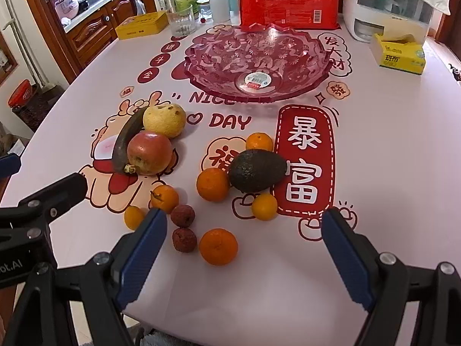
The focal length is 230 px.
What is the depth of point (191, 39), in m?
0.607
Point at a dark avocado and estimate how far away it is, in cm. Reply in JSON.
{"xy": [258, 170], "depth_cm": 28.7}
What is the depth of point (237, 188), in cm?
29.9
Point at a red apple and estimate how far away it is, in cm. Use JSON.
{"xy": [149, 152], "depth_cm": 30.9}
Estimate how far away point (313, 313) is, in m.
0.216
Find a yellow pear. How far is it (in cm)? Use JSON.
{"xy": [164, 120], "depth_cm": 34.5}
